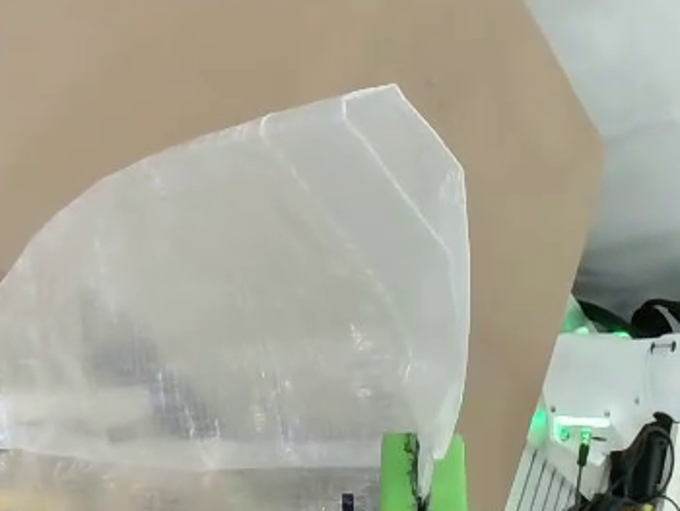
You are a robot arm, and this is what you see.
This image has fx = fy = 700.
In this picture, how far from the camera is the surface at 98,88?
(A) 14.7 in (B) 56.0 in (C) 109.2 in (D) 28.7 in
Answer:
A
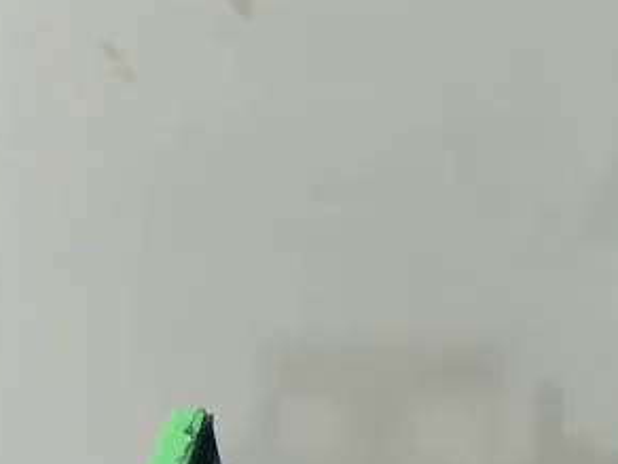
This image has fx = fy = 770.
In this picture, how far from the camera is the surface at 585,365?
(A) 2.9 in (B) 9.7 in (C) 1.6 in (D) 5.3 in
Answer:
B
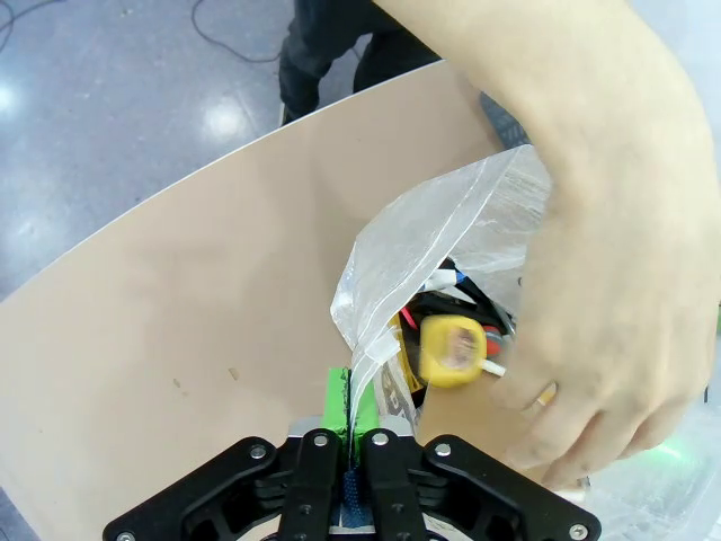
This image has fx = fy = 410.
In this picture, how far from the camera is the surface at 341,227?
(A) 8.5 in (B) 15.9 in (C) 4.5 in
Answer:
B
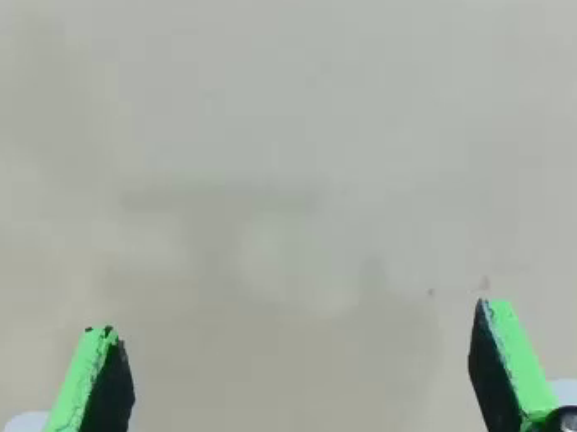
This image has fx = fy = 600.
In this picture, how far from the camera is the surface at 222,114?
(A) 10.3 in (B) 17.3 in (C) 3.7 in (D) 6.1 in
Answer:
A
